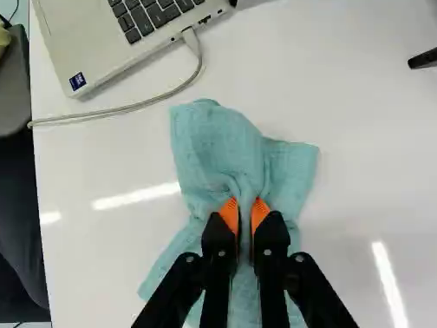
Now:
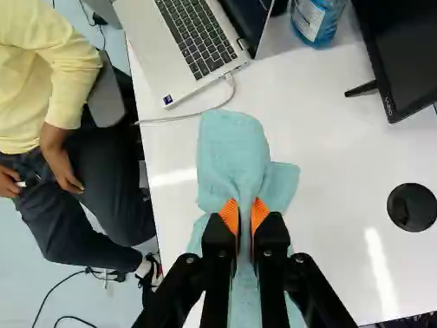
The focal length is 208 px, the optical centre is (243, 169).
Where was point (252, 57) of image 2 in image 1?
[232, 3]
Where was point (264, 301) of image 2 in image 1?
on the gripper
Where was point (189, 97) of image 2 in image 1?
[119, 76]
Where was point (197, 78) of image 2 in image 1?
[131, 41]
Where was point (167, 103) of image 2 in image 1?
[77, 88]
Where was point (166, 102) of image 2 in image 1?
[75, 87]
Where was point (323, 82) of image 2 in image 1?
[367, 41]
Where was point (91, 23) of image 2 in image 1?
hidden
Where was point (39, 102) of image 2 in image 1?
out of view
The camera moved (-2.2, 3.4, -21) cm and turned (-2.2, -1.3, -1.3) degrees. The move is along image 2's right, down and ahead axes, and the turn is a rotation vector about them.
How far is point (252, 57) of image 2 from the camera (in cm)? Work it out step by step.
Match in image 1: (232, 3)
Lens distortion: small
Without the rotation = (232, 3) rotated by (2.2, 1.3, 1.3) degrees = (240, -11)
Parallax in y = -11 - 57 = -68 px
Pixels from centre = -11 - 169 = -180 px
Depth = (focal length * move down - pixels from centre * move ahead) / parallax = (208 * 3.4 - (-180) * (-21)) / (-68) = (707.2 - 3780) / (-68) = -3072.8 / (-68) = 45.2 cm
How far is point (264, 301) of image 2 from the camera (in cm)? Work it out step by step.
Match in image 1: it moves with the camera, so can't triangulate
Depth by eye ≈ 9.9 cm
